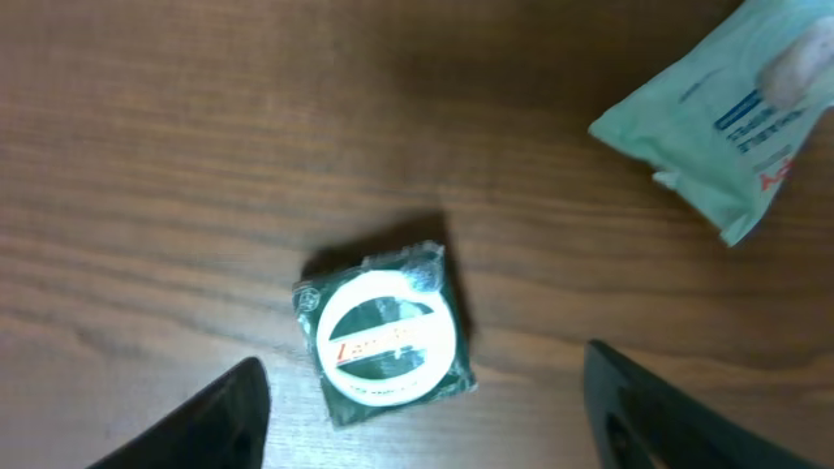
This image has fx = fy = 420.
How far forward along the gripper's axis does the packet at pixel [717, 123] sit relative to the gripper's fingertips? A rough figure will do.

0.10 meters

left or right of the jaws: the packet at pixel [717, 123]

Right

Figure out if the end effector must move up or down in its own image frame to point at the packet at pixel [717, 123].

Up

